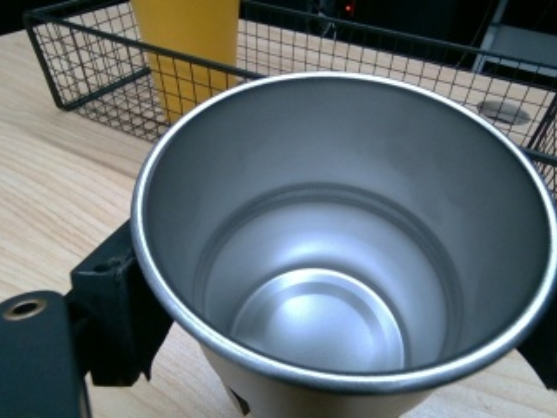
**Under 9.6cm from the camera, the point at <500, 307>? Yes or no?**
Yes.

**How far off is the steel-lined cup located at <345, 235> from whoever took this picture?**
12.1cm.

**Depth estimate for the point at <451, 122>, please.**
It's about 8.5cm away.

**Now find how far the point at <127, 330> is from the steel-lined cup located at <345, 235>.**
About 7.2cm, straight-line.

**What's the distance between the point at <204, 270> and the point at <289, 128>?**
Roughly 4.2cm.

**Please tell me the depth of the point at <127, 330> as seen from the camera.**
About 6.8cm.

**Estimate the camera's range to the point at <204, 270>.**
Maybe 9.7cm.

